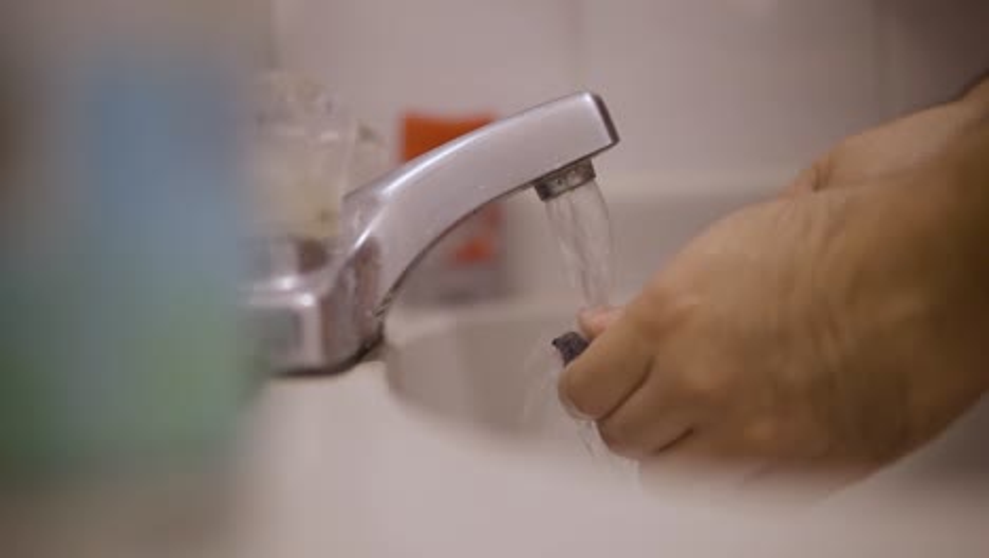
> If I'm looking through this camera, how far away is the chrome faucet? I need it in cm. Answer in a sentence.
It's roughly 43.2cm from the lens.
> Tell me the actual length of the chrome faucet. I need it in cm. Tell me briefly.
About 15.0cm, I think.
